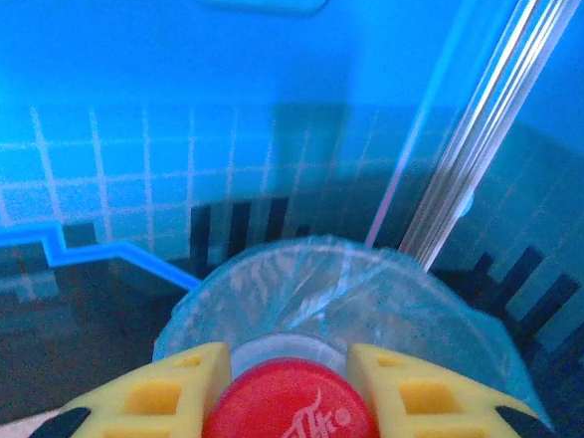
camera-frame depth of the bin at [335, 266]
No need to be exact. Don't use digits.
thirty-nine centimetres
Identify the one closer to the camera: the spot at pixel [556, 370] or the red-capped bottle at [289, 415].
the red-capped bottle at [289, 415]
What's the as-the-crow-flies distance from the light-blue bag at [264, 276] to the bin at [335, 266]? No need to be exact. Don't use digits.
eight centimetres
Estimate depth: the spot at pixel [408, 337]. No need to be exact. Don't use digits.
thirty-nine centimetres
